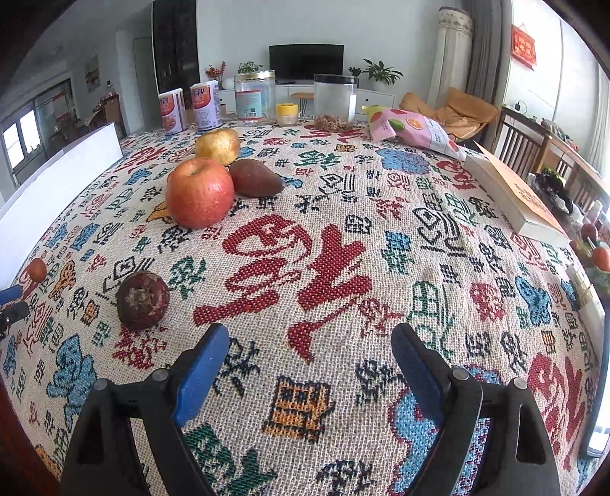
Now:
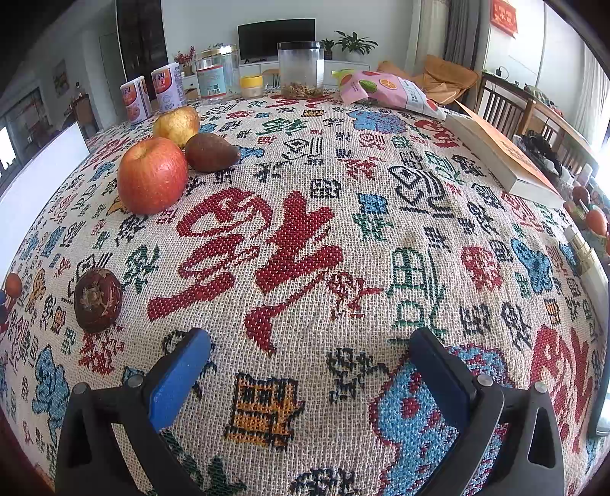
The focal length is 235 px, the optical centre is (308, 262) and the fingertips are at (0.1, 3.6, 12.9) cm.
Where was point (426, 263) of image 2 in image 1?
[440, 295]
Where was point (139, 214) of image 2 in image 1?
[183, 226]
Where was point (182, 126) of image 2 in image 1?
[225, 148]
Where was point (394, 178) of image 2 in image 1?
[417, 219]
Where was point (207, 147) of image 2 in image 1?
[254, 174]
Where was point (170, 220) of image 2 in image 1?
[215, 237]
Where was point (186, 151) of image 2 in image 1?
[232, 174]
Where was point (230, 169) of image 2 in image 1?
[273, 197]
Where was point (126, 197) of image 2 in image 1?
[174, 209]
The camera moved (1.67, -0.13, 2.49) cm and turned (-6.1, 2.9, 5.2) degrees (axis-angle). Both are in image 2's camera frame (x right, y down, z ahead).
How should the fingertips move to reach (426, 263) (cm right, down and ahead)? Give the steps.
In image 1: (440, 295)
Lens distortion: too large to triangulate
Depth ~ 13.6 cm
Right of the camera ~ 7.5 cm
Down from the camera ~ 0.1 cm
Offset = (right, down, depth) - fingertips = (7.5, 0.1, 13.6) - (0.1, 3.6, 12.9) = (7.4, -3.5, 0.7) cm
Between the fingers? no
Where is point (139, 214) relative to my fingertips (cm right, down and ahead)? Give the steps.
In image 1: (183, 226)
Lens distortion: too large to triangulate
Depth ~ 16.1 cm
Right of the camera ~ -14.5 cm
Down from the camera ~ -4.2 cm
Offset = (right, down, depth) - fingertips = (-14.5, -4.2, 16.1) - (0.1, 3.6, 12.9) = (-14.6, -7.8, 3.2) cm
Between the fingers? no
